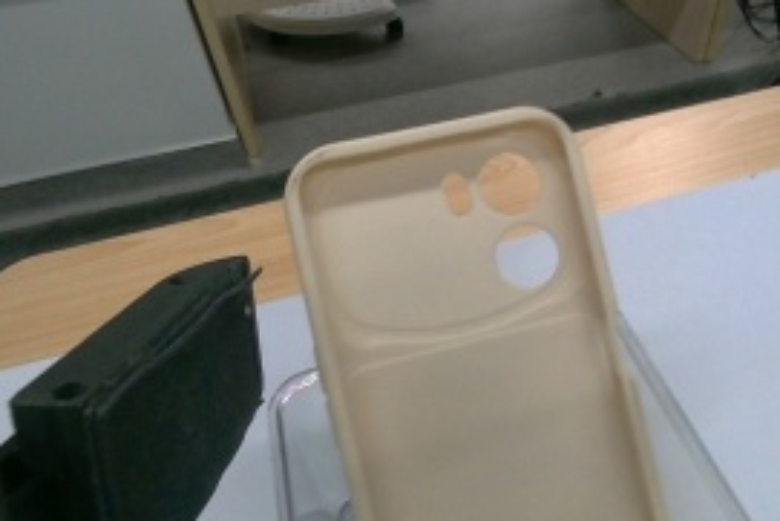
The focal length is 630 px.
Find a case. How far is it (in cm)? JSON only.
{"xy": [479, 375], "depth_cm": 17.3}
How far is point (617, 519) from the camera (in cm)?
17.1
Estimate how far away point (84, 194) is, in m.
1.285
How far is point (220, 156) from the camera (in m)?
1.376
